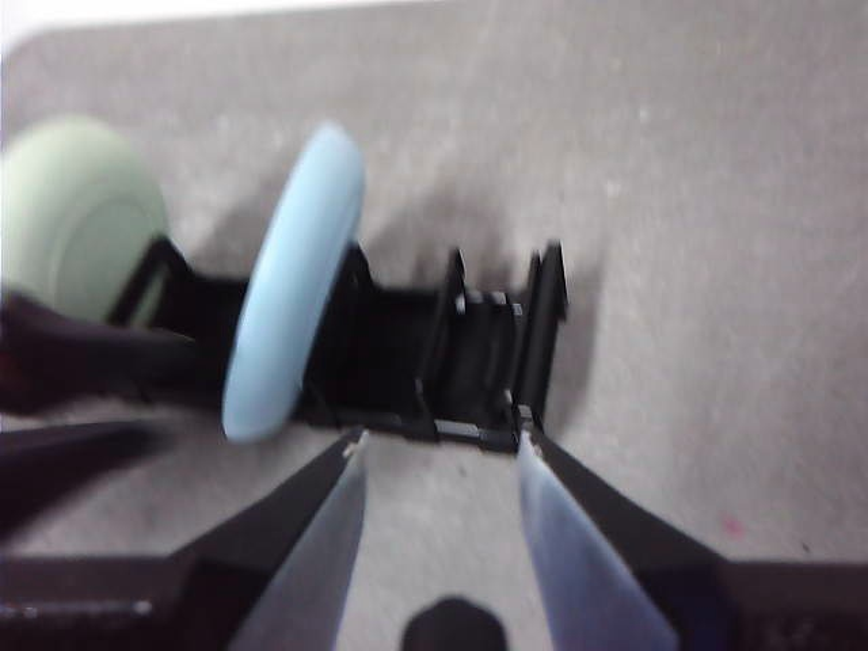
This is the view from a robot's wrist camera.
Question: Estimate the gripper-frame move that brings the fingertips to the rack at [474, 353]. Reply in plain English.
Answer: Shift 0.021 meters right, 0.102 meters down and 0.278 meters forward.

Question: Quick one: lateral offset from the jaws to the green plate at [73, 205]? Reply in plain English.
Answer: Approximately 0.242 meters left.

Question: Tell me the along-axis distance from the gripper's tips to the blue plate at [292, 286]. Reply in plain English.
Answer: Still 0.160 meters.

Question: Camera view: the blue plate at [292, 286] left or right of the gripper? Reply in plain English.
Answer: Left, as far as I can tell.

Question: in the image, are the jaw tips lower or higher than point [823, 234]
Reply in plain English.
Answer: In the image, the jaw tips appear lower than point [823, 234].

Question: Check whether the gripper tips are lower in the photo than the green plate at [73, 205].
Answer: Yes.

